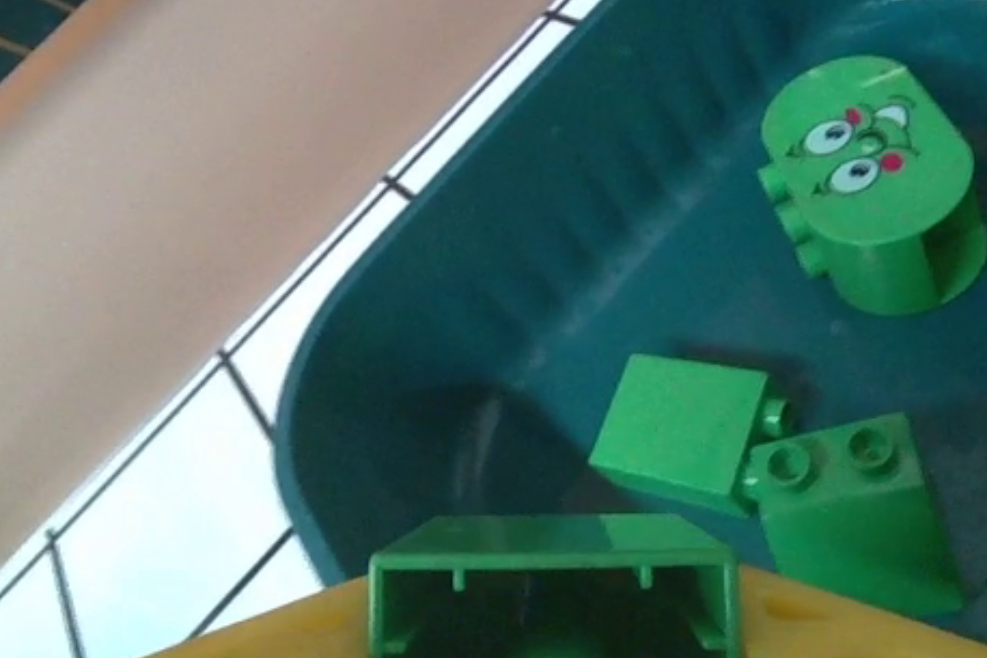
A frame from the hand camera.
the green lego near (867, 180) offset from gripper (L/R) - right: 7 centimetres
distance camera to the small glossy green plastic brick near (503, 648) - 8 centimetres
gripper advance to level with the green lego near (867, 180) - 12 centimetres
Image-frame vertical shift to point the jaws at the green lego near (867, 180) - up
